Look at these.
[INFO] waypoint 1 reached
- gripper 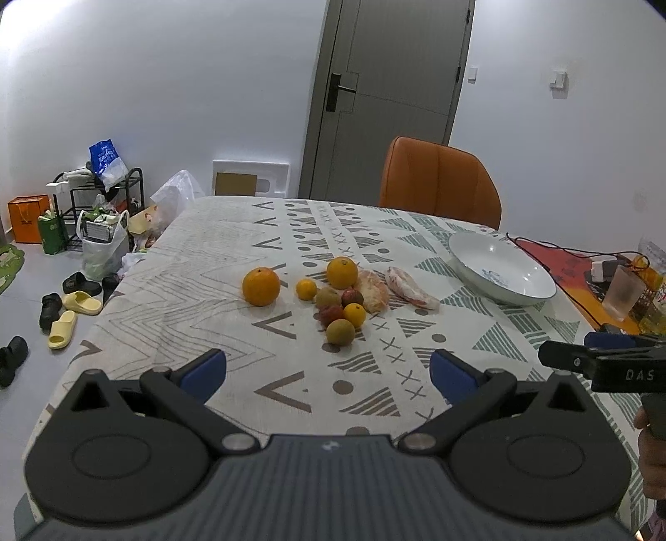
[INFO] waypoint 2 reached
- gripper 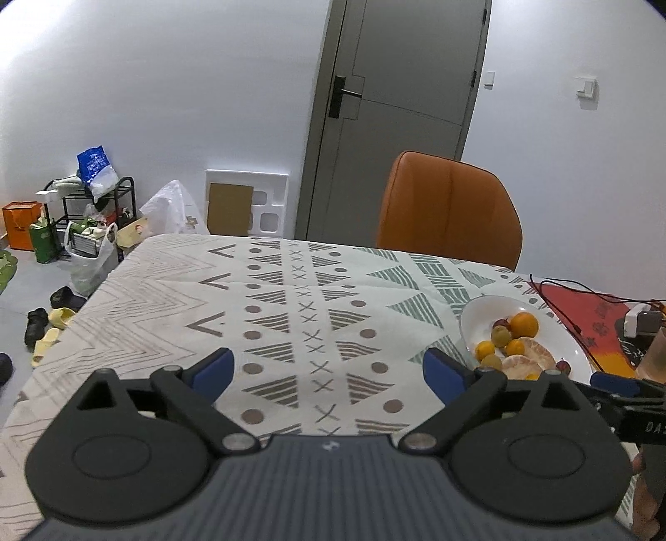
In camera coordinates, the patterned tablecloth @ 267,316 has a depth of thirty-four centimetres.
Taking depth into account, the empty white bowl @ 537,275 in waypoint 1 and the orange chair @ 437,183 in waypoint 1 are fifty-seven centimetres apart.
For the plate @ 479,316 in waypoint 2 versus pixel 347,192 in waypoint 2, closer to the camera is the plate @ 479,316 in waypoint 2.
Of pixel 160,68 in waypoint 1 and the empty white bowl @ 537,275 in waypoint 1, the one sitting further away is pixel 160,68 in waypoint 1.
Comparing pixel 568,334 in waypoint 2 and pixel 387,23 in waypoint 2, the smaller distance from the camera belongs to pixel 568,334 in waypoint 2.
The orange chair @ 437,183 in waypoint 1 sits ninety-four centimetres from the camera.
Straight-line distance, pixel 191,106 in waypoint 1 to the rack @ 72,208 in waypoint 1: one hundred five centimetres.
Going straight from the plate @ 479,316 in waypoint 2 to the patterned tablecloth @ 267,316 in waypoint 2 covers twenty-seven centimetres.
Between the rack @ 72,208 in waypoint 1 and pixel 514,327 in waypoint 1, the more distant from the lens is the rack @ 72,208 in waypoint 1.
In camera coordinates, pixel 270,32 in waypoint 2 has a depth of one hundred eighteen centimetres.
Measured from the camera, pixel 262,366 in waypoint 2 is twenty-seven centimetres away.
